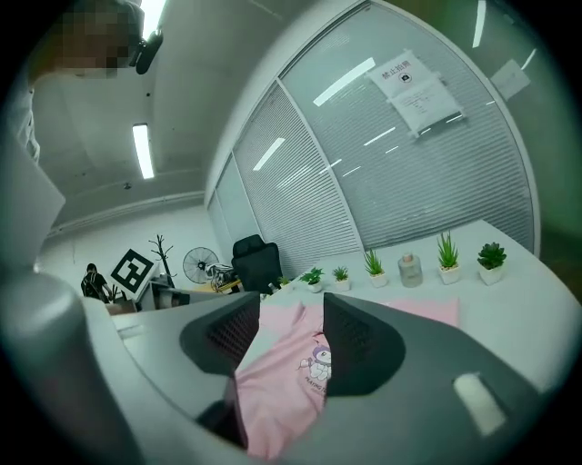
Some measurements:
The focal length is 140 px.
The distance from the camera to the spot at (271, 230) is 149.7cm.
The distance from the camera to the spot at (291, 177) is 111.8cm.
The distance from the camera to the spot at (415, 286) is 29.8cm.
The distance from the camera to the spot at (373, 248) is 80.7cm.
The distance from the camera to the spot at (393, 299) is 30.6cm.
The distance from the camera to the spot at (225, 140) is 175.9cm.
